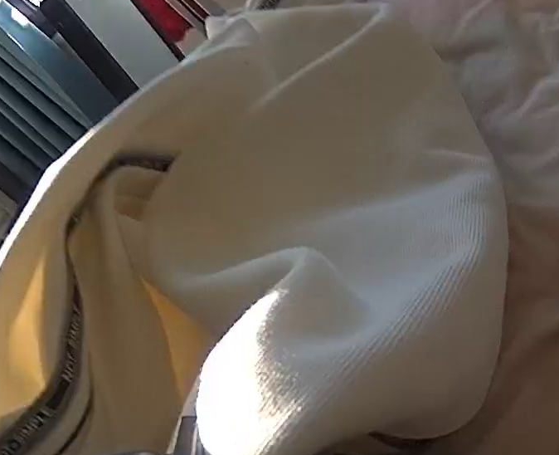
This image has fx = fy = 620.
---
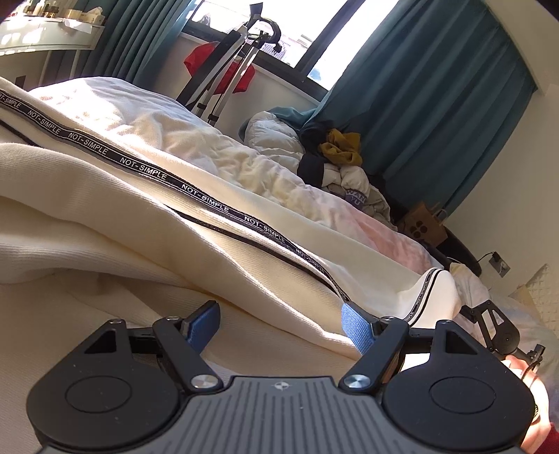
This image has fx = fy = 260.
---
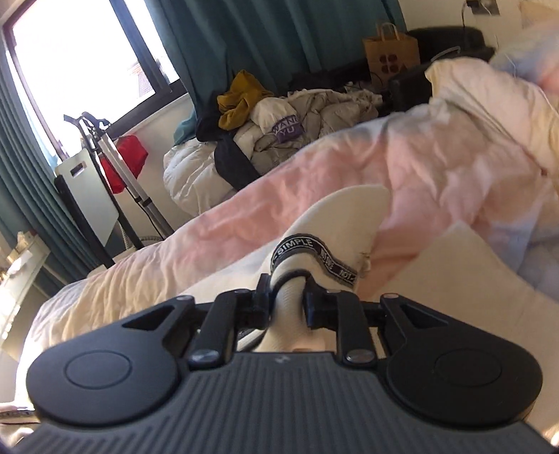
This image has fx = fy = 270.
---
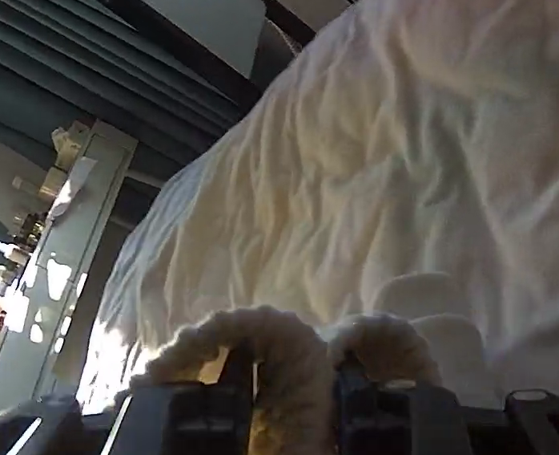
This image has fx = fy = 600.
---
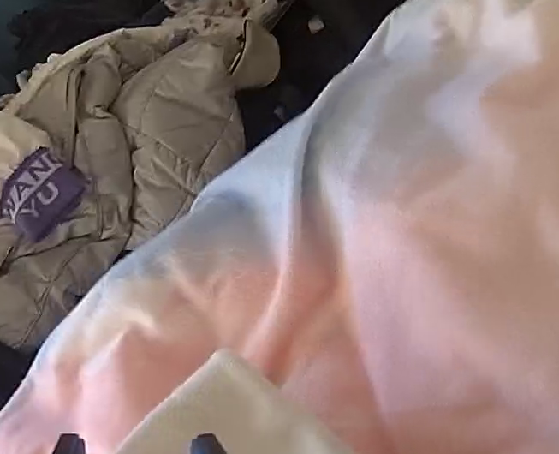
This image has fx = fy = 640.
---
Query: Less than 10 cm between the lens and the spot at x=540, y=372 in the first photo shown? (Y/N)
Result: N.
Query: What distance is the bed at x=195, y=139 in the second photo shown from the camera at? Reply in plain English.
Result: 37.6 cm, roughly.
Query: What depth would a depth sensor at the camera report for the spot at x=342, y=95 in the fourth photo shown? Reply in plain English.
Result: That's 41.3 cm.
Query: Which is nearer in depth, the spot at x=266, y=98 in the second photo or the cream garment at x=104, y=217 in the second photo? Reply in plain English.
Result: That's the cream garment at x=104, y=217 in the second photo.
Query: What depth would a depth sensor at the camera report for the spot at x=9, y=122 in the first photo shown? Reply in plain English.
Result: About 175.2 cm.
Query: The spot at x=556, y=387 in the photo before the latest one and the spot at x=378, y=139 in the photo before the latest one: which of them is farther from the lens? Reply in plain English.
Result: The spot at x=378, y=139 in the photo before the latest one.
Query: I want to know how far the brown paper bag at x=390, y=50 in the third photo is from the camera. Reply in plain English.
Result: I'd estimate 101.0 cm.
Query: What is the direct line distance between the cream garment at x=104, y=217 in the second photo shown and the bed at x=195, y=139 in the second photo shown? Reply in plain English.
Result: roughly 31.4 cm
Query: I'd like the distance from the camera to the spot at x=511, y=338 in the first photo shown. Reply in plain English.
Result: Roughly 21.9 cm from the viewpoint.
